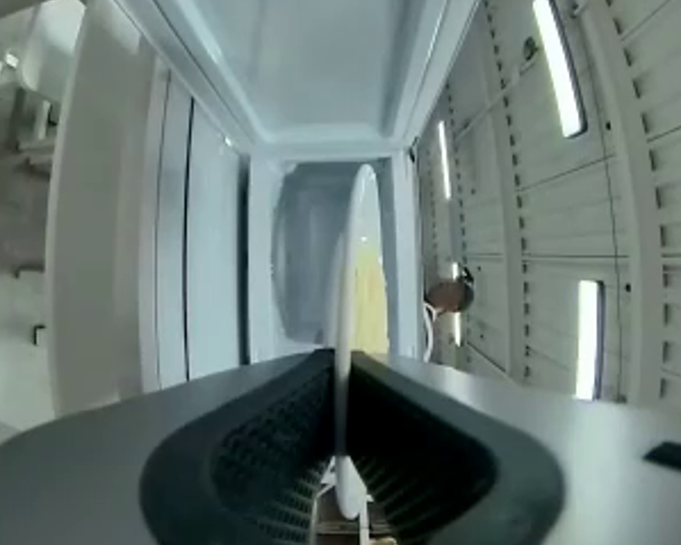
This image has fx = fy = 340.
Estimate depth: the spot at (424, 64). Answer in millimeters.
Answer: 235mm.
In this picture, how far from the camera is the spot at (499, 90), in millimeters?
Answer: 3108mm.
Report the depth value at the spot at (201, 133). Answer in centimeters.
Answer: 32.1cm.
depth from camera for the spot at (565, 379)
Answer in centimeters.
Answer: 268.4cm.
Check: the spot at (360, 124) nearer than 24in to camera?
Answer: Yep.
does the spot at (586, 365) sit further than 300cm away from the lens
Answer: Nope.
